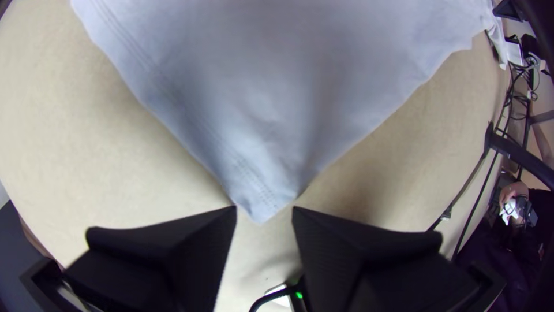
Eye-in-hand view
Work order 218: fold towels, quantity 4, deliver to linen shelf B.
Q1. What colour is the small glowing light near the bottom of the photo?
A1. The small light is green.

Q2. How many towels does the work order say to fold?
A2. The work order says to fold 4 towels.

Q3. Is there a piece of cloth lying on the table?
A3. Yes, there is.

Q4. If I drew a straight line from pixel (141, 74) to pixel (128, 215), how long would it be? Use cm. No need to be exact.
A4. Pixel (128, 215) lies at a distance from pixel (141, 74) of about 9 centimetres.

Q5. Let me check the distance from the spot at (259, 168) to pixel (137, 148). Use cm. No need to be exact.
A5. The estimated distance from pixel (137, 148) to the spot at (259, 168) is 7 centimetres.

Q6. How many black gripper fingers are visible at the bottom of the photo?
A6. Two fingers

Q7. Let me know whether the spot at (259, 168) is farther from the camera than 5 centimetres.
A7. Yes

